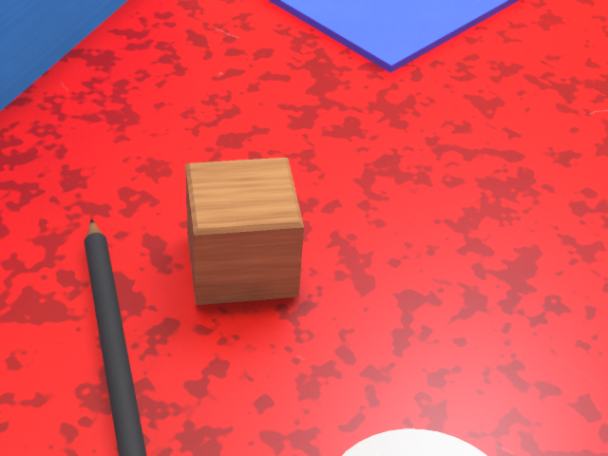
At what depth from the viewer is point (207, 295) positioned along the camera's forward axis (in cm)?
36.0

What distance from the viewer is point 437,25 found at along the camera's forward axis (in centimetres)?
49.4

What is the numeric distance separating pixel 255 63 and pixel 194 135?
58 millimetres

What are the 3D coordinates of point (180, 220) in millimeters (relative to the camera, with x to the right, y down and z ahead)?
(-45, -3, 394)

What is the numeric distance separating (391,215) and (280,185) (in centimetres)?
6.2

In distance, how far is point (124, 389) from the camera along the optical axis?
1.070 ft

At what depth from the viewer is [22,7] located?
426 millimetres

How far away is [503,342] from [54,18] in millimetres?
233

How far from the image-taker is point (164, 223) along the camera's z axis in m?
0.393

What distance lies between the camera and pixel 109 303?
352 mm

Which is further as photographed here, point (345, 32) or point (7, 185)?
point (345, 32)

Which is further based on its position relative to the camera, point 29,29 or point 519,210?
point 29,29

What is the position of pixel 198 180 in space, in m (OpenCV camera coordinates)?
(-0.035, -0.016, 0.357)

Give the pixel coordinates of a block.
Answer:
(243, 230)

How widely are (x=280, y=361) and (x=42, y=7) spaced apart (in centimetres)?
19.1

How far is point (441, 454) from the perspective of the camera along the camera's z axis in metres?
0.302

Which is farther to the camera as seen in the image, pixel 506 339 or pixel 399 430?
pixel 506 339

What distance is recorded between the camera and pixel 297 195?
408 millimetres
